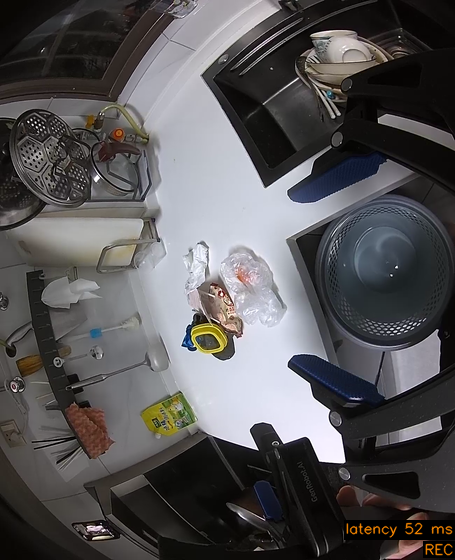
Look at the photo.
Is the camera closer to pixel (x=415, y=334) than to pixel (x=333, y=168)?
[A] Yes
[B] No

B

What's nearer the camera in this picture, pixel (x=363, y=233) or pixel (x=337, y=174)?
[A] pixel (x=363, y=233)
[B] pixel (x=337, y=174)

B

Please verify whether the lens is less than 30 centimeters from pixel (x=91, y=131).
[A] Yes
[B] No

B

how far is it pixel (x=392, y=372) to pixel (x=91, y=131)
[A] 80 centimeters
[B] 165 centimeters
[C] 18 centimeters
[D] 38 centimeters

B

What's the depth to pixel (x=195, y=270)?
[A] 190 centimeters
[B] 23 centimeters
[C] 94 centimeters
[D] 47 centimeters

D

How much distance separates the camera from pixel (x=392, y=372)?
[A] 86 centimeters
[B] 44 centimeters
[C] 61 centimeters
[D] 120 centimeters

A

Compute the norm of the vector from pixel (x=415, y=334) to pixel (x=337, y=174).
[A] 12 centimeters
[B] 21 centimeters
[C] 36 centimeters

C

